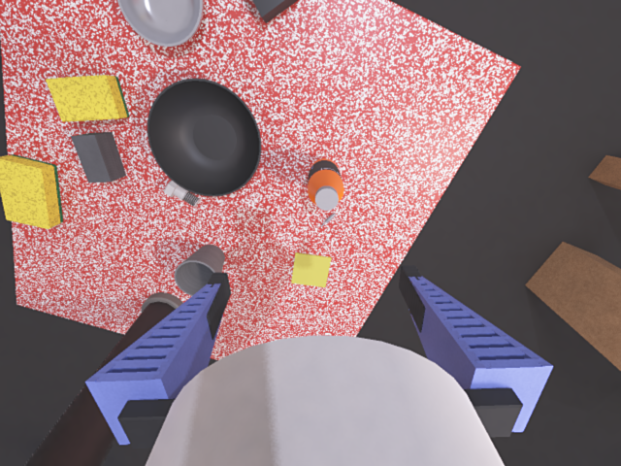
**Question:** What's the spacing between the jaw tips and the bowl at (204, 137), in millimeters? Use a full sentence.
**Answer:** The straight-line distance between the gripper tips and the bowl at (204, 137) is 411 millimeters.

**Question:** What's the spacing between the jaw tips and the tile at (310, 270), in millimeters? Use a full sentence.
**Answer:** The straight-line distance between the gripper tips and the tile at (310, 270) is 434 millimeters.

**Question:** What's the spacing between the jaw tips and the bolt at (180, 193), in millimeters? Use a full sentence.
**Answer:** The straight-line distance between the gripper tips and the bolt at (180, 193) is 420 millimeters.

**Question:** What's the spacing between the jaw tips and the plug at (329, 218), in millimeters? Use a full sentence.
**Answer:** The straight-line distance between the gripper tips and the plug at (329, 218) is 384 millimeters.

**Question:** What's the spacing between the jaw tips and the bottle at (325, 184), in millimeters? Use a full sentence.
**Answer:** The straight-line distance between the gripper tips and the bottle at (325, 184) is 253 millimeters.

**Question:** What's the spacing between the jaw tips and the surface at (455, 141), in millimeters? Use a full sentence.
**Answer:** The straight-line distance between the gripper tips and the surface at (455, 141) is 438 millimeters.

